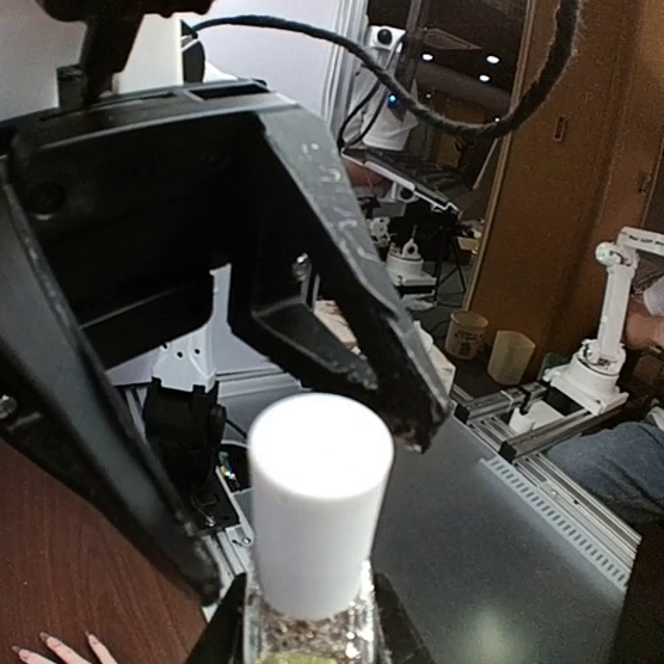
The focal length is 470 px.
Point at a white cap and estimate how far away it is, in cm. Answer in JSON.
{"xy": [317, 448], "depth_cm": 4.8}
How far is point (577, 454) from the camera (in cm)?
72.7
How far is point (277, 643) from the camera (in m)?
0.061
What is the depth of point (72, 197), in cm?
8.4
